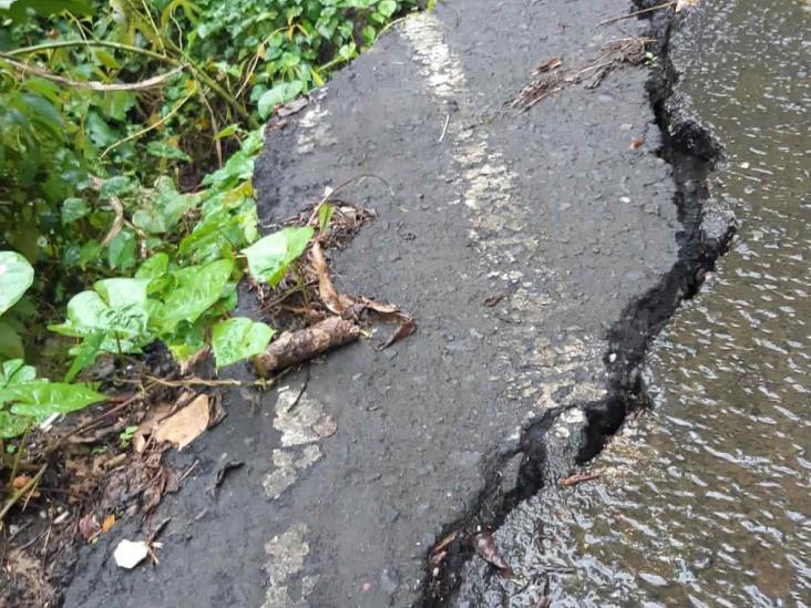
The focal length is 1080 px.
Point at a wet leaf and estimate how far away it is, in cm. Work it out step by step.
Location: (193, 294)
Endpoints: (157, 326), (229, 260)
Size in the image = sqrt((229 - 157)**2 + (326 - 260)**2) = 98 px
Real size ~ 17.5 cm
Distance = focal length * real size / size in the image = 1080 * 17.5 / 98 = 192.9 cm
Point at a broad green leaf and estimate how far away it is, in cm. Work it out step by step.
Location: (109, 315)
Endpoints: (50, 329), (145, 306)
Size in the image = sqrt((145 - 50)**2 + (329 - 306)**2) = 98 px
Real size ~ 17.4 cm
Distance = focal length * real size / size in the image = 1080 * 17.4 / 98 = 191.8 cm
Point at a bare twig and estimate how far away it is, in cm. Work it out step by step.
Location: (151, 126)
Endpoints: (99, 157), (196, 92)
Size in the image = sqrt((196 - 99)**2 + (157 - 92)**2) = 117 px
Real size ~ 33.1 cm
Distance = focal length * real size / size in the image = 1080 * 33.1 / 117 = 305.5 cm
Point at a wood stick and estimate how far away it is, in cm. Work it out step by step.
Location: (306, 344)
Endpoints: (255, 364), (356, 325)
Size in the image = sqrt((356 - 255)**2 + (364 - 325)**2) = 108 px
Real size ~ 19.5 cm
Distance = focal length * real size / size in the image = 1080 * 19.5 / 108 = 195.0 cm
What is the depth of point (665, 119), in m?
2.247
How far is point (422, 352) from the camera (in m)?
1.918
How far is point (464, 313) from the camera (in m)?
1.966
